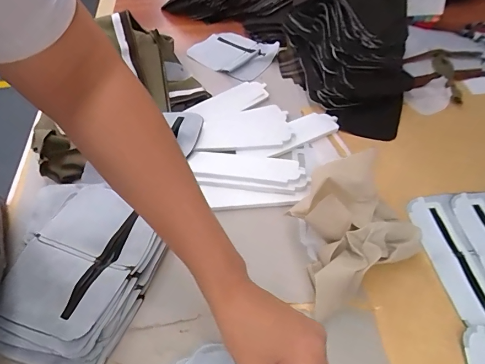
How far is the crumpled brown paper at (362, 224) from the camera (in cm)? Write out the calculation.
Opposite edges: (302, 308), (420, 242)
Actual size: about 16.6 cm
Size in the image = sqrt((420 - 302)^2 + (308 - 242)^2) = 135 px
Focal length: about 370 px
Distance = focal length * actual size / size in the image = 370 * 16.6 / 135 = 45.5 cm
